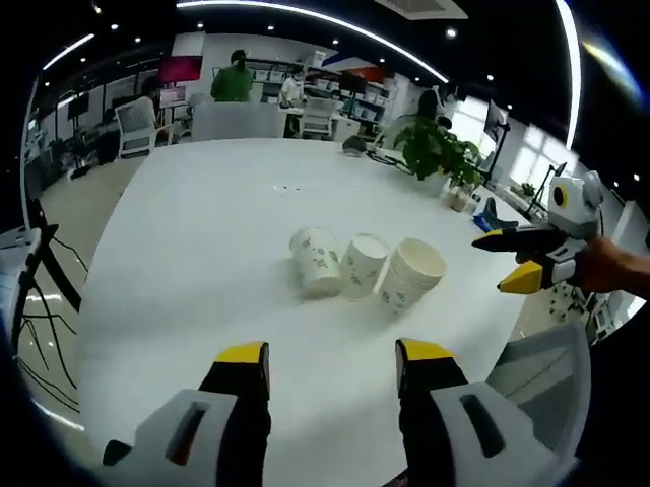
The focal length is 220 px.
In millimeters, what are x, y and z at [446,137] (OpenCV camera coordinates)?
(453, -411, 670)

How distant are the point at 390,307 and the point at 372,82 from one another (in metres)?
6.124

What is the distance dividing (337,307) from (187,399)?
0.263 metres

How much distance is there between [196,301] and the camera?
25.0cm

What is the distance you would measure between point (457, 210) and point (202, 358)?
91.9cm

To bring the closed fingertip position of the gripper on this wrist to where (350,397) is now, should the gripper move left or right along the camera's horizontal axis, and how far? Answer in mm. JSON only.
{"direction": "right", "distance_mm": 27}

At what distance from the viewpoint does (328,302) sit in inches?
12.07

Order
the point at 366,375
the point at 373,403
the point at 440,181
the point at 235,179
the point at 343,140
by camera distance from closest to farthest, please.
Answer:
the point at 373,403
the point at 366,375
the point at 235,179
the point at 440,181
the point at 343,140

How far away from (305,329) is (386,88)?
653.0 centimetres

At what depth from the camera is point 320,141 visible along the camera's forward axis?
112.6 cm

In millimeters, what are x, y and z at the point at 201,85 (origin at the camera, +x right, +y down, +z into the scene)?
(-2463, -3031, 2721)

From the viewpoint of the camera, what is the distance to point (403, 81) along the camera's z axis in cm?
467.7

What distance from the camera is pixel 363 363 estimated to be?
240 mm

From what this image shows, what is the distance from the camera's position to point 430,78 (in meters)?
4.267

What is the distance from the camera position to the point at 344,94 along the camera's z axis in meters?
3.951

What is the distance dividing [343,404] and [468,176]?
0.835 meters

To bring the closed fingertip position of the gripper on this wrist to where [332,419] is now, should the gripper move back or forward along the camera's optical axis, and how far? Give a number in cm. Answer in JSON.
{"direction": "forward", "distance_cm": 5.2}

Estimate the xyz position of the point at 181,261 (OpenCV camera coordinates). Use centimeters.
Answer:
(-24.7, 3.0, 29.4)

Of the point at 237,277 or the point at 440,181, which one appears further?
the point at 440,181

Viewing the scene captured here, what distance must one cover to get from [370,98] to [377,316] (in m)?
5.925

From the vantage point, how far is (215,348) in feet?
0.689

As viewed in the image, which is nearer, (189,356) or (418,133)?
(189,356)

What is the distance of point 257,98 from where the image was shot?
2.278 metres

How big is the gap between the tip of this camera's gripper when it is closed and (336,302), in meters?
0.190

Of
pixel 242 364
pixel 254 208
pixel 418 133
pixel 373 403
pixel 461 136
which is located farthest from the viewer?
pixel 461 136

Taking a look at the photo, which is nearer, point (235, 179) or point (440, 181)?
point (235, 179)

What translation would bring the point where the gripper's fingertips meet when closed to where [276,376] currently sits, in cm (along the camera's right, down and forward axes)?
(-5.8, 10.2, 8.1)
